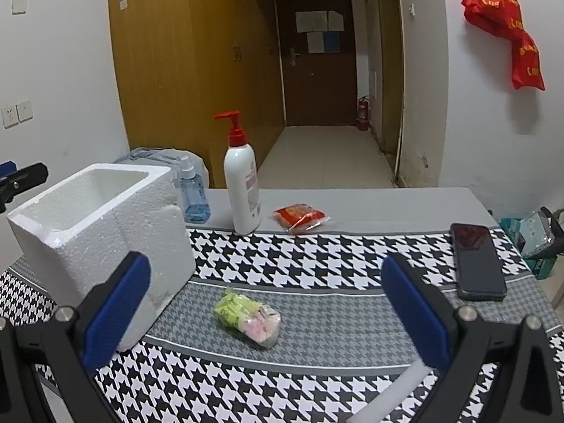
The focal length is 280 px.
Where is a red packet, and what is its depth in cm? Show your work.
Location: (300, 217)
Edge pixels: (279, 224), (321, 211)
Span in the image = sqrt((321 - 279)^2 + (224 - 211)^2) = 44 px
True span ≈ 7.4 cm
Depth = focal length * true span / span in the image = 280 * 7.4 / 44 = 47.1 cm
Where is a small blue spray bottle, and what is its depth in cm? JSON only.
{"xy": [192, 195], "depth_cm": 49.5}
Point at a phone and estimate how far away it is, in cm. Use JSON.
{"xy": [477, 260], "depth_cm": 30.0}
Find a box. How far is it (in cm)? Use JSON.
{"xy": [101, 229], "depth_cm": 22.6}
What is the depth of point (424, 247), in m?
0.370
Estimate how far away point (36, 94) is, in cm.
95.9
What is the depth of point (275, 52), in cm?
339.3
